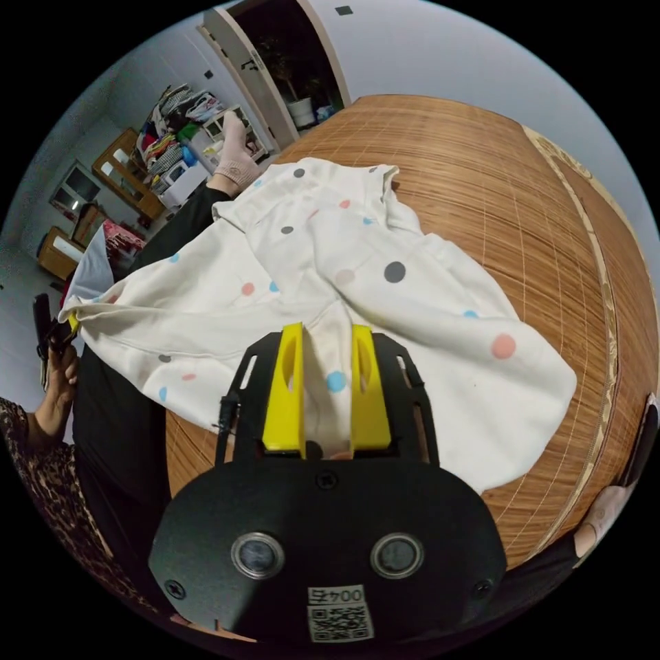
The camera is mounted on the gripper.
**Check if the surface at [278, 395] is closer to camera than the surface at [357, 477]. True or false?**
false

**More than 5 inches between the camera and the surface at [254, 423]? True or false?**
false

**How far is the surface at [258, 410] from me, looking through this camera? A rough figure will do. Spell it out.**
three inches

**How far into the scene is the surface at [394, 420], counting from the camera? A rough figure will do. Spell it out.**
three inches

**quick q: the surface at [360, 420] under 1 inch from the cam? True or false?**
false

